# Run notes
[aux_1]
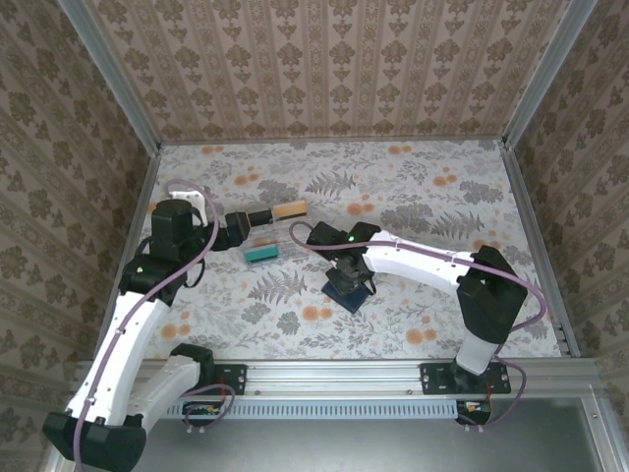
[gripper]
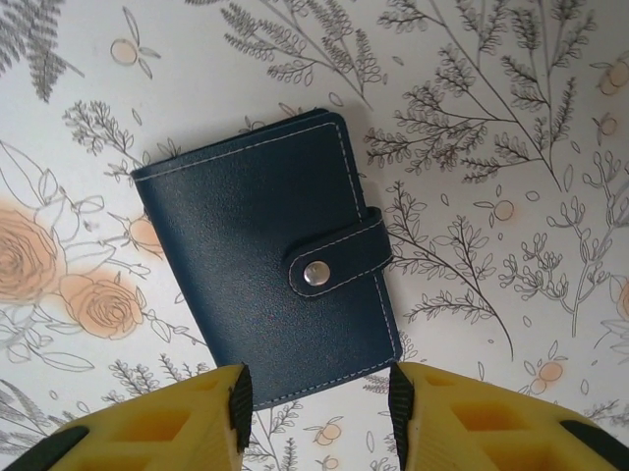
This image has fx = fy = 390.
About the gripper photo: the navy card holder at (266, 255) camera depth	139 millimetres
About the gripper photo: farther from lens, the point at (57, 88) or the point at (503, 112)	the point at (503, 112)
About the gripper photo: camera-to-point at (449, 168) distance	157 millimetres
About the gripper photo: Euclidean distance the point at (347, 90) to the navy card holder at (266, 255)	69 millimetres
